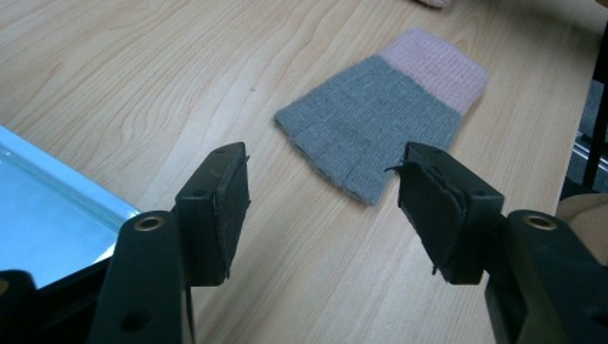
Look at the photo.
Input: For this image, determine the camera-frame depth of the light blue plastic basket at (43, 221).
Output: It's 17.6 cm away.
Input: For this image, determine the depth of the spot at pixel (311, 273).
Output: It's 18.5 cm away.
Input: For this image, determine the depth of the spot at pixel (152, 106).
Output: It's 21.6 cm away.
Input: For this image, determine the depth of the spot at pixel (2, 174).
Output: It's 18.3 cm away.
